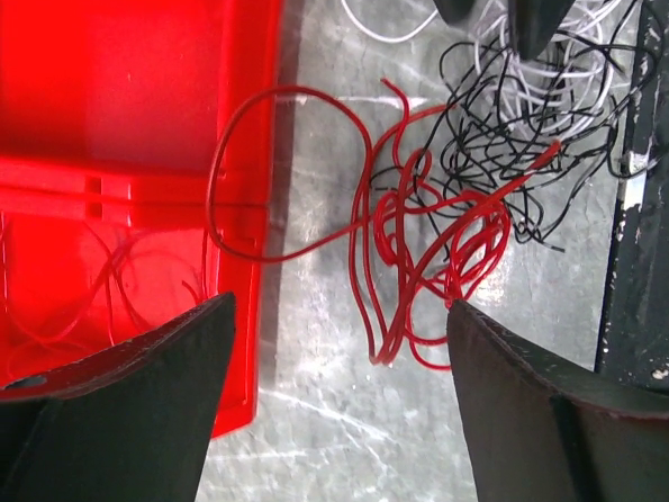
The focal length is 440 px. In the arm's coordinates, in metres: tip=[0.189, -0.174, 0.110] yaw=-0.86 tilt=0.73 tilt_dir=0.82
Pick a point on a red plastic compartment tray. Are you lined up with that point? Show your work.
Red plastic compartment tray: pixel (126, 78)
Spot straight below the gripper: (366, 259)
Error right in the picture ~ -0.134 m
Error up in the picture ~ 0.098 m
Picture right, in the arm's axes = (cos(yaw), sin(yaw)) = (cos(-0.86), sin(-0.86)) = (0.652, -0.758)
Picture up, in the arm's axes = (-sin(yaw), cos(yaw)) = (0.758, 0.652)
Move = error right * picture right + error up * picture up = -0.134 * (0.652, -0.758) + 0.098 * (0.758, 0.652) = (-0.013, 0.165) m
New position = tip + move = (0.189, -0.174) + (-0.013, 0.165) = (0.176, -0.009) m
Distance to move = sqrt((-0.013)**2 + 0.165**2) = 0.166 m
Lined up (within 0.02 m)? 0.166 >= 0.02, so no
